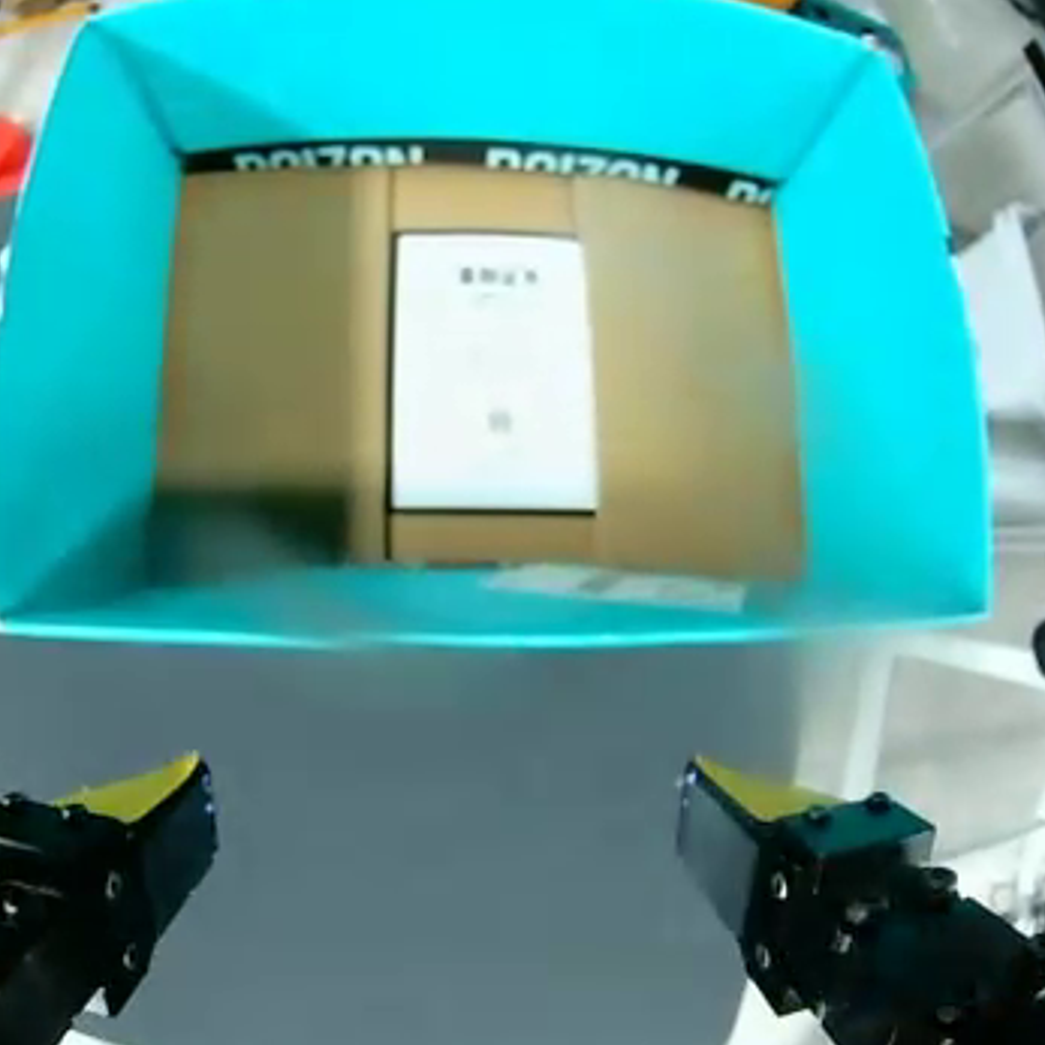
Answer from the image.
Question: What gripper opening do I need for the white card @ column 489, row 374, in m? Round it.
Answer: Just about 0.11 metres.

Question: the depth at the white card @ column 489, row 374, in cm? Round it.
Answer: Roughly 35 centimetres.

